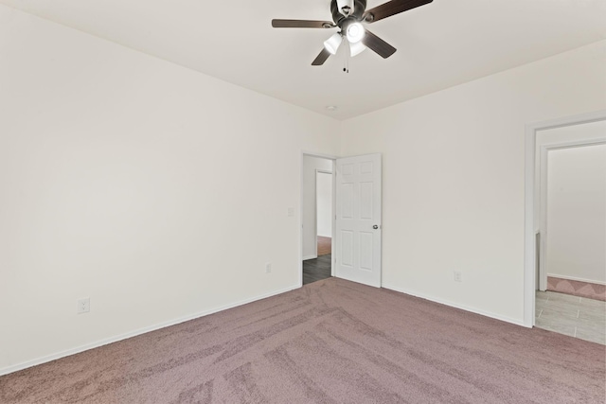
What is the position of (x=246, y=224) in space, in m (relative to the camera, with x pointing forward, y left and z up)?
(3.36, 0.72, -0.29)

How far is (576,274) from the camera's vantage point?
434 cm

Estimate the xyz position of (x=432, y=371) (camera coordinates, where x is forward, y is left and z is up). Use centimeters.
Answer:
(201, -99, -129)

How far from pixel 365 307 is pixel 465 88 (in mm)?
2891

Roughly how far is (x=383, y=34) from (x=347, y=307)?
2855 mm

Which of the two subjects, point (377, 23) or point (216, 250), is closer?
point (377, 23)

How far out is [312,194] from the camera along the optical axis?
19.8ft

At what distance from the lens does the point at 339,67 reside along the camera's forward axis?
2.76 metres

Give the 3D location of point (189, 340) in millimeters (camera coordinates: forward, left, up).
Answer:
(2459, 1055, -1289)

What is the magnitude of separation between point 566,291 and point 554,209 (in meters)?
1.49

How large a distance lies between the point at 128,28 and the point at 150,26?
207 mm

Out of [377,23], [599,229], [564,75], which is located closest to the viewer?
[377,23]

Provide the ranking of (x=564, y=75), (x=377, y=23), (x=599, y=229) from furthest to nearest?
1. (x=599, y=229)
2. (x=564, y=75)
3. (x=377, y=23)

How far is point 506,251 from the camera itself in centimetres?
286

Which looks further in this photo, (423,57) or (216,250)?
(216,250)

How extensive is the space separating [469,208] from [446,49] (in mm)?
1769

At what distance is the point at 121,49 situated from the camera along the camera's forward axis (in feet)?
8.01

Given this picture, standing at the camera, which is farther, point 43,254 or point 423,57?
point 423,57

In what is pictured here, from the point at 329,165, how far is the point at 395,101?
10.0 ft

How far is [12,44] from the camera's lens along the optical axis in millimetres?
1990

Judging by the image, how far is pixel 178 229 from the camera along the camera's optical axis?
2814 millimetres

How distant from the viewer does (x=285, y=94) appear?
3496mm

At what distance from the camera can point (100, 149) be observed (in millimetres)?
2355
